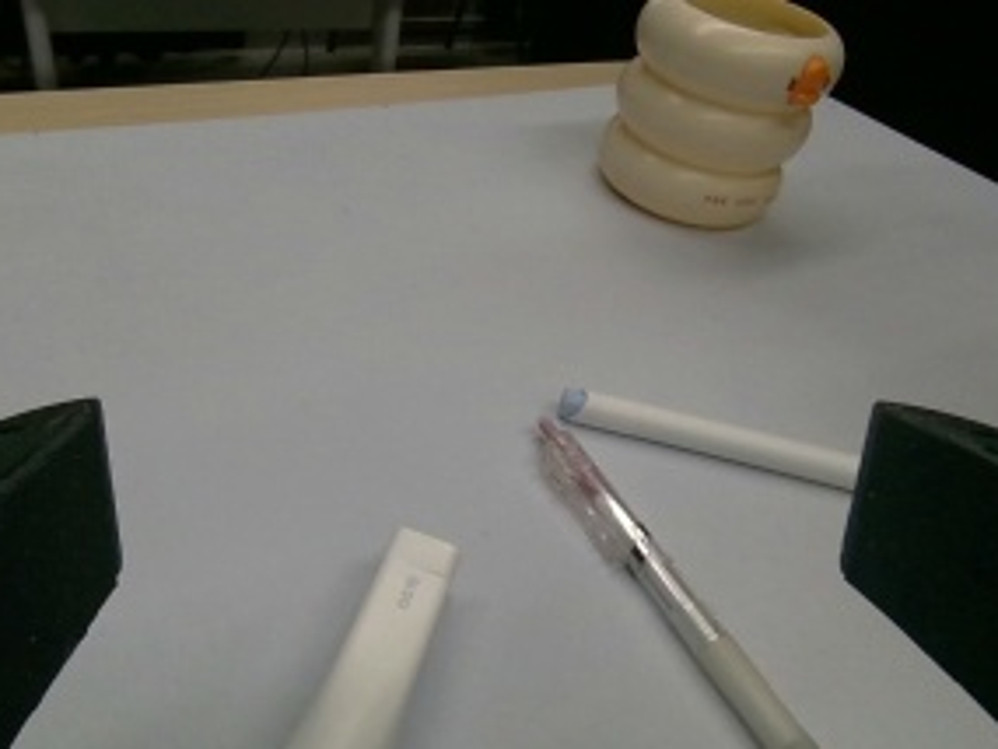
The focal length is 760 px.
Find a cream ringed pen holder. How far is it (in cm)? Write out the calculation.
Pixel: (733, 71)
Edge pixels: (620, 76), (807, 135)
Apparent size = sqrt((807 - 620)**2 + (135 - 76)**2) = 196 px
Real size ~ 9.9 cm
Distance = focal length * real size / apparent size = 760 * 9.9 / 196 = 38.4 cm
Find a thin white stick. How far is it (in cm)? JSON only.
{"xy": [772, 453], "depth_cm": 27.4}
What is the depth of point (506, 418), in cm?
27.9
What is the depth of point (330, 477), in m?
0.244
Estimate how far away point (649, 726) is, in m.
0.200
